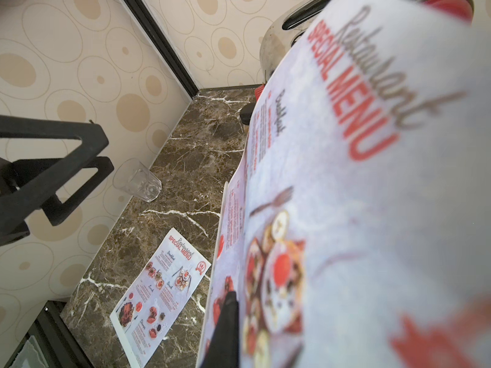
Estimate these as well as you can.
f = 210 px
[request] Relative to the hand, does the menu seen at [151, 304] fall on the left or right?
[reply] left
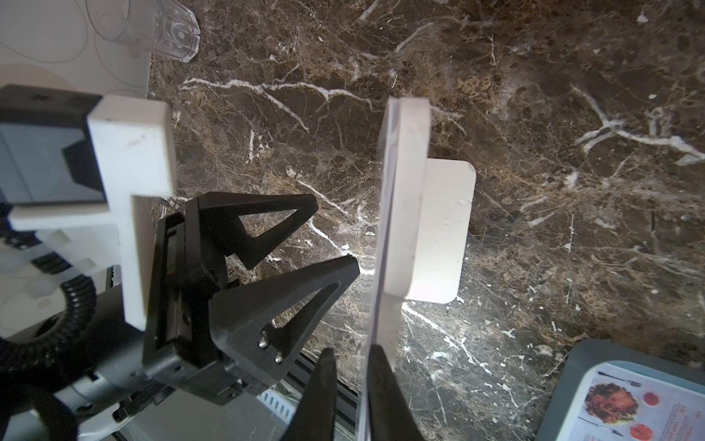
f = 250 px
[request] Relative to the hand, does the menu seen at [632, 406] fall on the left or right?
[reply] right
